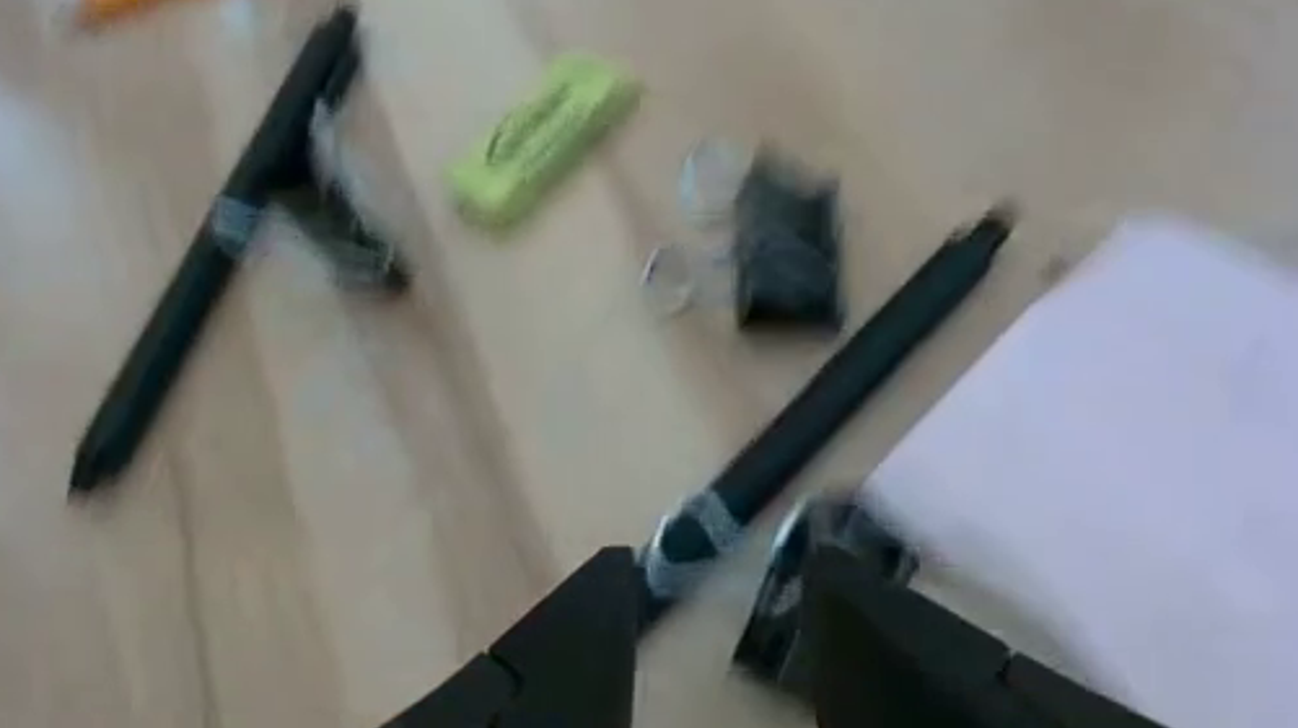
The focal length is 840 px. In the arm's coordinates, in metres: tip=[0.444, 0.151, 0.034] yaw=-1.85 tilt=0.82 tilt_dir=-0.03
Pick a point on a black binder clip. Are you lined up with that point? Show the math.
Black binder clip: at (781, 589)
Going straight down, the gripper lands at: (750, 634)
Offset right in the image ≈ 0.005 m
Offset up in the image ≈ 0.008 m
Image right, in the arm's axes = (cos(yaw), sin(yaw)) = (cos(-1.85), sin(-1.85)) = (-0.276, -0.961)
Image up, in the arm's axes = (-sin(yaw), cos(yaw)) = (0.961, -0.276)
Move = offset right * image right + offset up * image up = 0.005 * (-0.276, -0.961) + 0.008 * (0.961, -0.276) = (0.006, -0.007) m
Target = tip + move = (0.444, 0.151) + (0.006, -0.007) = (0.450, 0.144) m
Length of the move = sqrt(0.006^2 + (-0.007)^2) = 0.009 m
Lined up (within 0.02 m)? 0.009 < 0.02, so yes
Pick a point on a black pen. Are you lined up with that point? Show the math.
Black pen: at (840, 392)
Going straight down, the gripper lands at: (750, 634)
Offset right in the image ≈ 0.018 m
Offset up in the image ≈ 0.043 m
Image right, in the arm's axes = (cos(yaw), sin(yaw)) = (cos(-1.85), sin(-1.85)) = (-0.276, -0.961)
Image up, in the arm's axes = (-sin(yaw), cos(yaw)) = (0.961, -0.276)
Move = offset right * image right + offset up * image up = 0.018 * (-0.276, -0.961) + 0.043 * (0.961, -0.276) = (0.036, -0.029) m
Target = tip + move = (0.444, 0.151) + (0.036, -0.029) = (0.480, 0.122) m
Length of the move = sqrt(0.036^2 + (-0.029)^2) = 0.046 m
Lined up (within 0.02 m)? 0.046 >= 0.02, so no
